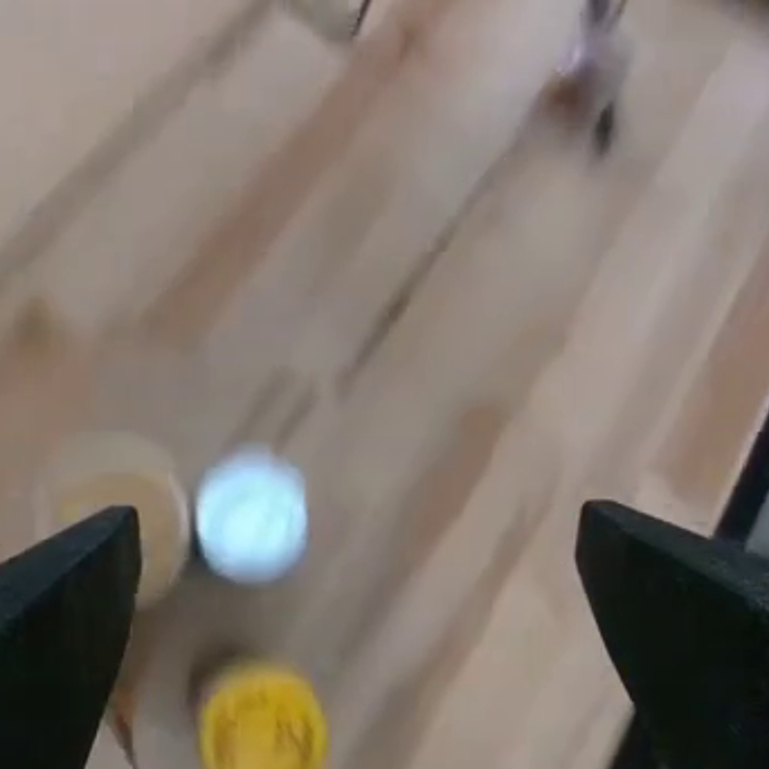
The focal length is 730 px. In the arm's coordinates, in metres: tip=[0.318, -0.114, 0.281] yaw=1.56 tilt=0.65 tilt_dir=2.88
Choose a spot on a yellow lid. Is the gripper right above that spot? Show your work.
Yellow lid: pixel (259, 731)
Going straight down, the gripper lands at: (203, 593)
Gap right in the picture ~ 0.014 m
Gap up in the picture ~ -0.053 m
Picture right, in the arm's axes = (cos(yaw), sin(yaw)) = (cos(1.56), sin(1.56)) = (0.011, 1.000)
Picture up, in the arm's axes = (-sin(yaw), cos(yaw)) = (-1.000, 0.011)
Move = gap right * picture right + gap up * picture up = 0.014 * (0.011, 1.000) + (-0.053) * (-1.000, 0.011) = (0.053, 0.013) m
Goal = tip + move = (0.318, -0.114) + (0.053, 0.013) = (0.371, -0.101) m
Length of the move = sqrt(0.053**2 + 0.013**2) = 0.055 m
Lined up (within 0.02 m)? 0.055 >= 0.02, so no
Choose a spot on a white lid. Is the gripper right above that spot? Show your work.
White lid: pixel (248, 516)
Going straight down, the gripper lands at: (203, 593)
Gap right in the picture ~ 0.008 m
Gap up in the picture ~ 0.026 m
Picture right, in the arm's axes = (cos(yaw), sin(yaw)) = (cos(1.56), sin(1.56)) = (0.011, 1.000)
Picture up, in the arm's axes = (-sin(yaw), cos(yaw)) = (-1.000, 0.011)
Move = gap right * picture right + gap up * picture up = 0.008 * (0.011, 1.000) + 0.026 * (-1.000, 0.011) = (-0.026, 0.008) m
Goal = tip + move = (0.318, -0.114) + (-0.026, 0.008) = (0.292, -0.106) m
Length of the move = sqrt((-0.026)**2 + 0.008**2) = 0.027 m
Lined up (within 0.02 m)? 0.027 >= 0.02, so no
